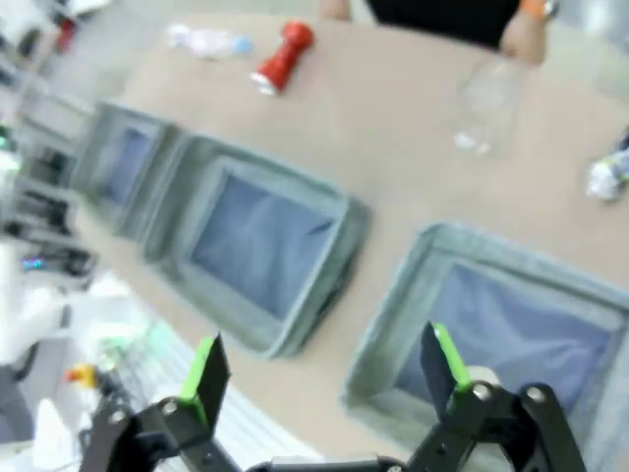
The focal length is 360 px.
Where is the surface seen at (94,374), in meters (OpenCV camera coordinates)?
(-0.583, 0.344, 0.810)

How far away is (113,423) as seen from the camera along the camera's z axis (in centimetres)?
8.9

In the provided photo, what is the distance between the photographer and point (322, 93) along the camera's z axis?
0.524 metres

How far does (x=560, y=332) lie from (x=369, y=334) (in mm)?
216

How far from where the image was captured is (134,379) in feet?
2.497

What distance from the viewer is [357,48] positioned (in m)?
0.517

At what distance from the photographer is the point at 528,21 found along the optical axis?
42.4 cm

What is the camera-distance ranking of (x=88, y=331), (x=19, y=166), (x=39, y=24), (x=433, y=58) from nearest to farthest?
(x=433, y=58) < (x=88, y=331) < (x=19, y=166) < (x=39, y=24)

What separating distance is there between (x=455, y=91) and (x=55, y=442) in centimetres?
118.4

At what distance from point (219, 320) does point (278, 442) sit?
0.972ft

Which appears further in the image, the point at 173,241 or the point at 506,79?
the point at 173,241

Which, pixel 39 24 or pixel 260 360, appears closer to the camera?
pixel 260 360

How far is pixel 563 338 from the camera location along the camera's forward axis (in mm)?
313

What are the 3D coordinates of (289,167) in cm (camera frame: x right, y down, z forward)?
(-2.5, -9.5, 42.4)

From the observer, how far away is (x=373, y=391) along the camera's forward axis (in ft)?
1.269

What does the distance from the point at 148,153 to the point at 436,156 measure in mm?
439

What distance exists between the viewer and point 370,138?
47.5cm

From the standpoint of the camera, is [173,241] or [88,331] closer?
[173,241]

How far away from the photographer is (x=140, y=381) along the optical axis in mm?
758

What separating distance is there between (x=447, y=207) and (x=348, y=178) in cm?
13.9

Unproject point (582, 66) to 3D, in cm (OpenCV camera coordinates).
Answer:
(102.3, -67.9, 94.3)

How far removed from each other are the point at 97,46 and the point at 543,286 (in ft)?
13.927

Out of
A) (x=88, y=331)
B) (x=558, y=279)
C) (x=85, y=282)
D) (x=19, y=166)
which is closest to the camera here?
(x=558, y=279)
